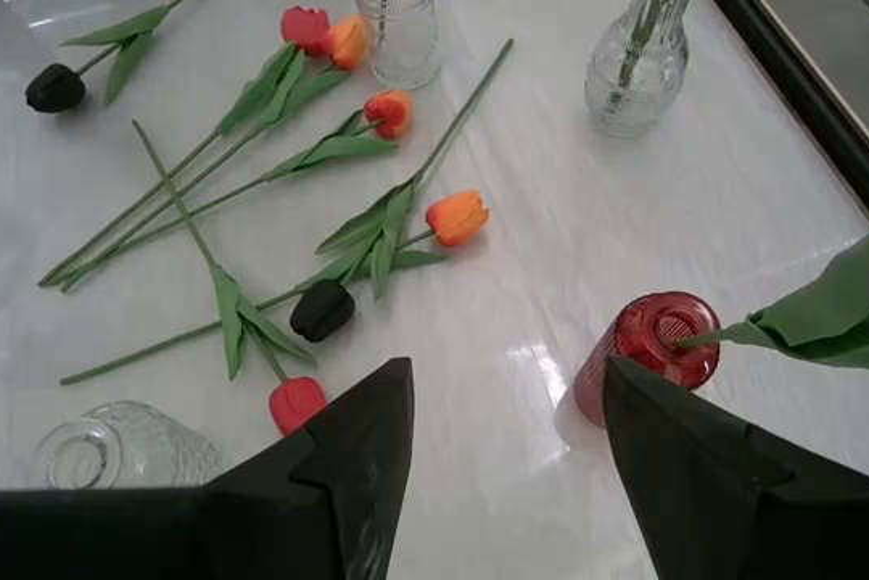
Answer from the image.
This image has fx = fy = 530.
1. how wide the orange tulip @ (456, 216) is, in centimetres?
Somewhere near 3.9 centimetres.
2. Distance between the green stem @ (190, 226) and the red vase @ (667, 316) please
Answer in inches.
Best guess: 14.0 inches.
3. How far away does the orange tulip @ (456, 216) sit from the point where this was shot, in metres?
Around 0.374 metres.
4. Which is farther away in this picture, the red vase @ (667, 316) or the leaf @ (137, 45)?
The leaf, I'd say.
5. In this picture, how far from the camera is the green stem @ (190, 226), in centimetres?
40.9 centimetres, roughly.
